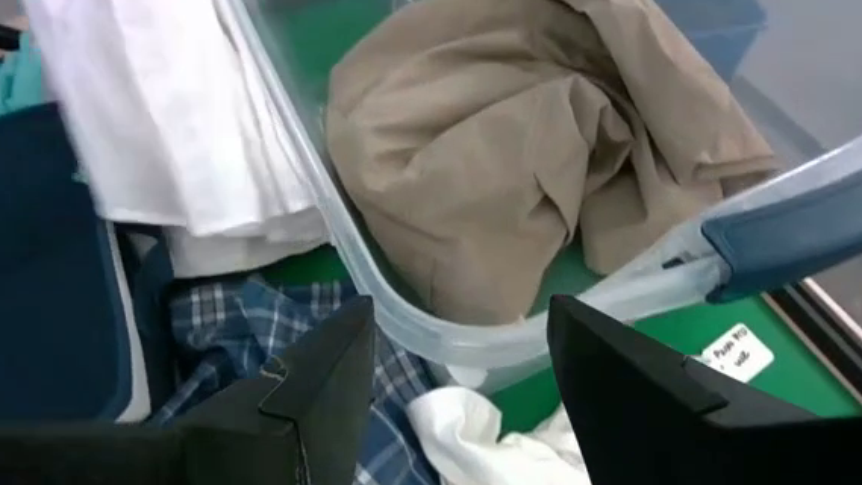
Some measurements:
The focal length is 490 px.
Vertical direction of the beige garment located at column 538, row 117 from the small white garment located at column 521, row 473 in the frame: up
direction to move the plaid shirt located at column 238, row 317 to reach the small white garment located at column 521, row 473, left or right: right
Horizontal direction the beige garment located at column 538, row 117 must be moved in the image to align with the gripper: left.
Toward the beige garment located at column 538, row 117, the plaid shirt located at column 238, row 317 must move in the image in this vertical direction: up.
